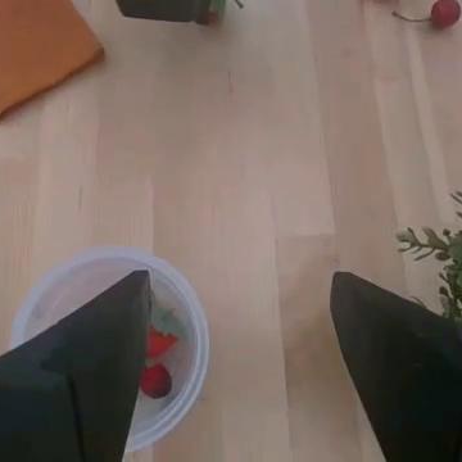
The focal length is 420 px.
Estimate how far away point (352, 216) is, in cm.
32.3
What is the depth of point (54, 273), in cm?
23.4
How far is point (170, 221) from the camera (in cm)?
32.5
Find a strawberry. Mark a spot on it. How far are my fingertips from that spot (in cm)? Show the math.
Where the fingertips would meet: pixel (237, 301), depth ≈ 10.9 cm
Strawberry: pixel (154, 383), depth ≈ 27.7 cm
Forward = object depth − fingertip depth = 27.7 − 10.9 = 16.8 cm
Right of the fingertips ≈ -3.8 cm
Down from the fingertips ≈ 8.3 cm
Straight-line distance = √(forward² + right² + down²) = √(16.8² + (-3.8)² + 8.3²) = 19.1 cm
